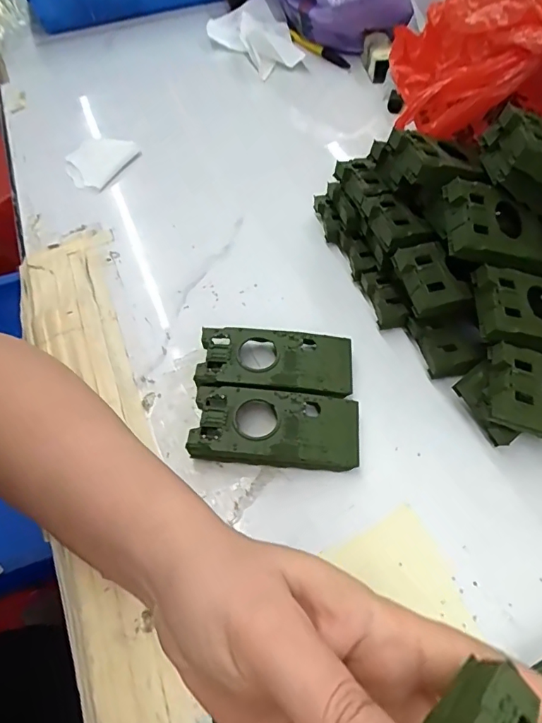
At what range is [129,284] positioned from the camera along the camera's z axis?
1.265 feet

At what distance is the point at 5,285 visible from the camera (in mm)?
603

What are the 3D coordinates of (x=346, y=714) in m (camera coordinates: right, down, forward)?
(0.020, 0.092, 0.123)

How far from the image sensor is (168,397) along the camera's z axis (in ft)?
1.082

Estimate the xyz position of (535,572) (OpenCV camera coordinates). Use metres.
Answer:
(0.147, 0.117, 0.263)

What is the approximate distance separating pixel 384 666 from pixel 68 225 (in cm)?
41.4

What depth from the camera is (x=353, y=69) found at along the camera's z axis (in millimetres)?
555

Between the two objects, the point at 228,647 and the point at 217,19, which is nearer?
the point at 228,647

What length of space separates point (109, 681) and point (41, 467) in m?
0.117

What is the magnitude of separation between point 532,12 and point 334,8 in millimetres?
294

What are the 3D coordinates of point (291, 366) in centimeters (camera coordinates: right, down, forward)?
(1.4, 0.3, 32.0)

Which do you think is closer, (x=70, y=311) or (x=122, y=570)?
(x=122, y=570)

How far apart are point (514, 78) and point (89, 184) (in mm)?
362

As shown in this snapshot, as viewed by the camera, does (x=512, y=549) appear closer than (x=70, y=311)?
Yes

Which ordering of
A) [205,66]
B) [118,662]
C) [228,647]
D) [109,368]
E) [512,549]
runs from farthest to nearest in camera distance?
1. [205,66]
2. [109,368]
3. [512,549]
4. [118,662]
5. [228,647]

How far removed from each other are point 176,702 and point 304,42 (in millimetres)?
670

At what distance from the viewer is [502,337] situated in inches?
11.01

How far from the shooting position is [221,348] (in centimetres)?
32.6

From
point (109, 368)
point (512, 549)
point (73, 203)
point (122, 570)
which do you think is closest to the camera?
point (122, 570)

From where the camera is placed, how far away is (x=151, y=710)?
234mm

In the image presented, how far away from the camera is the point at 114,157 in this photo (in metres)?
0.453

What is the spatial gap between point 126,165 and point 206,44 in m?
0.232

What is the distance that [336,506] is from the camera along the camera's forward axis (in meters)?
0.287
